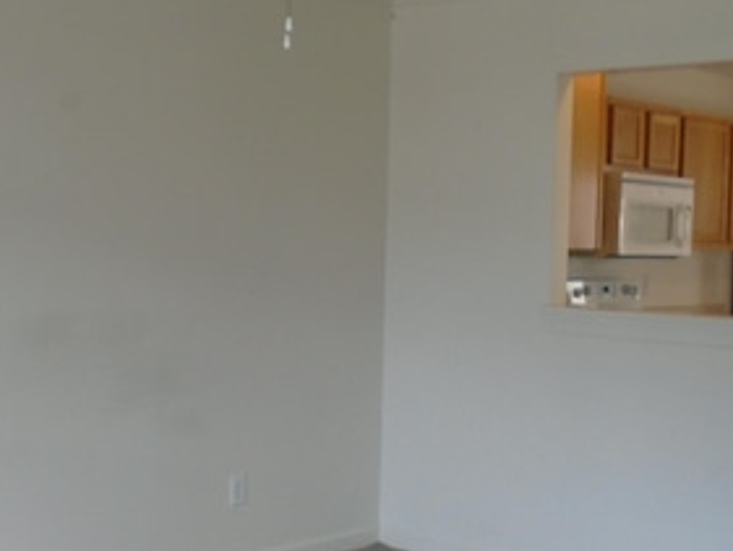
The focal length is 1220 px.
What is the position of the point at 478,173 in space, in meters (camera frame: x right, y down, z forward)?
(0.47, -0.43, 5.16)

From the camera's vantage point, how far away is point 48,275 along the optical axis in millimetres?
4134

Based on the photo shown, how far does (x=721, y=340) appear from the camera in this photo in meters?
4.45

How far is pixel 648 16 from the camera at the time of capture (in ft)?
15.2

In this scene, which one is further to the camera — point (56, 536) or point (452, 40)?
point (452, 40)

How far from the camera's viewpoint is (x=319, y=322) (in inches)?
202

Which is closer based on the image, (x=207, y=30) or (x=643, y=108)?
(x=207, y=30)

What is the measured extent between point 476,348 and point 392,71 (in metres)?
1.28

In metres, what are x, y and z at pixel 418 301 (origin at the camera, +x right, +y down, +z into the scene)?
(0.23, 0.11, 5.35)

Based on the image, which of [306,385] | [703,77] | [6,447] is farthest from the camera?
[703,77]

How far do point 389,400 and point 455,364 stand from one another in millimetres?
385

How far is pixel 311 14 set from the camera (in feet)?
16.5

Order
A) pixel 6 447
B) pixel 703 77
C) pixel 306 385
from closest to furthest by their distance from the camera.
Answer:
pixel 6 447
pixel 306 385
pixel 703 77

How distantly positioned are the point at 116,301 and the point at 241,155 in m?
0.82

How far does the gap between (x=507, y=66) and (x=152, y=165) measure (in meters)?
1.56

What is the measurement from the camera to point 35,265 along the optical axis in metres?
4.10

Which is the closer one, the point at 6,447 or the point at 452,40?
the point at 6,447

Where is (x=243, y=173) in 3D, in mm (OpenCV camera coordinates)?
(-485, -400, 4791)

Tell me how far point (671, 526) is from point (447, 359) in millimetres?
1184

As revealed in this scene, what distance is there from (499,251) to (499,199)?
0.71ft

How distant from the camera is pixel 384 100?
5.40m

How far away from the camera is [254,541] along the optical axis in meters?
4.92

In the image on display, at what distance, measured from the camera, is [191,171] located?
4.59 m
